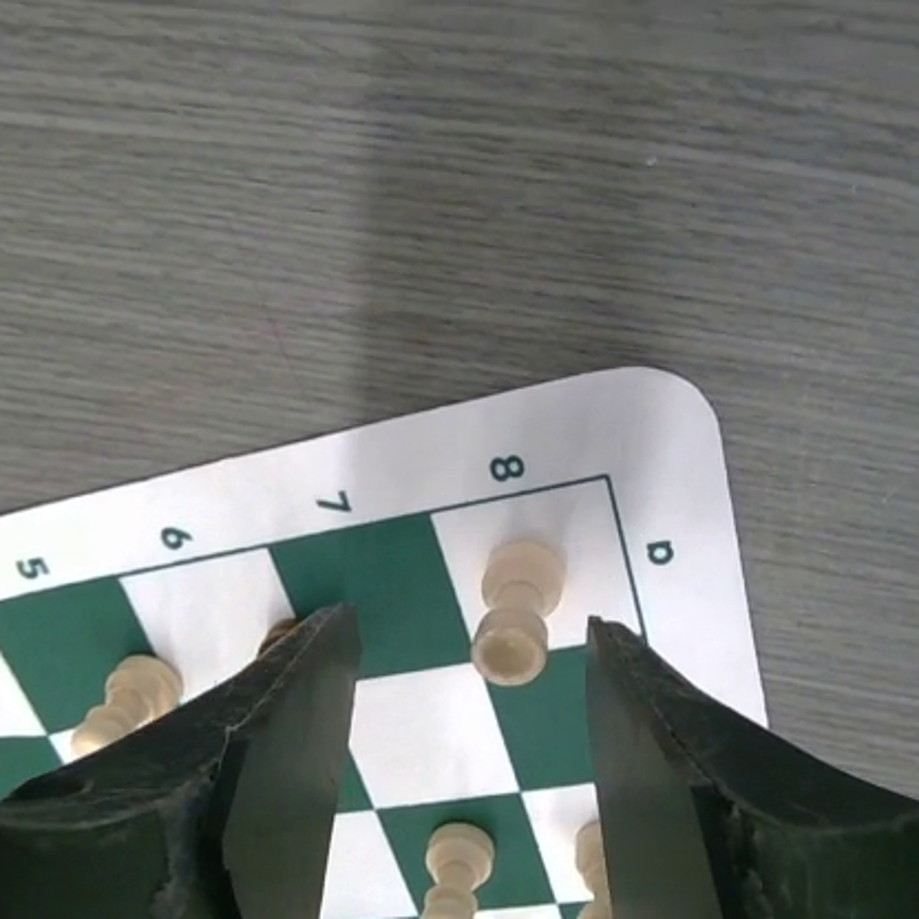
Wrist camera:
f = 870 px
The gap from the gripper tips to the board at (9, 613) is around 11.9 cm.
